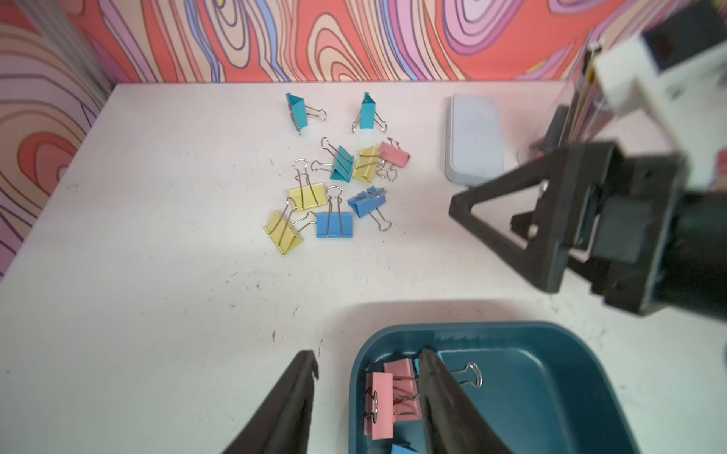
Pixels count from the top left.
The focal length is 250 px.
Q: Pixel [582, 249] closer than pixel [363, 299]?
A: yes
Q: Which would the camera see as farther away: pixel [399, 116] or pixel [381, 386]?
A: Pixel [399, 116] is more distant.
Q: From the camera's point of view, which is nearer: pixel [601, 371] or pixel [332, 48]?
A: Pixel [601, 371], I think.
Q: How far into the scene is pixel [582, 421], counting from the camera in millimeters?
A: Looks like 257 millimeters.
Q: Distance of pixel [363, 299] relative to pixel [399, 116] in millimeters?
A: Roughly 351 millimeters in a straight line.
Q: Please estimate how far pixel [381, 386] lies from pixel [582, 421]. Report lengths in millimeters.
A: It comes to 208 millimeters.
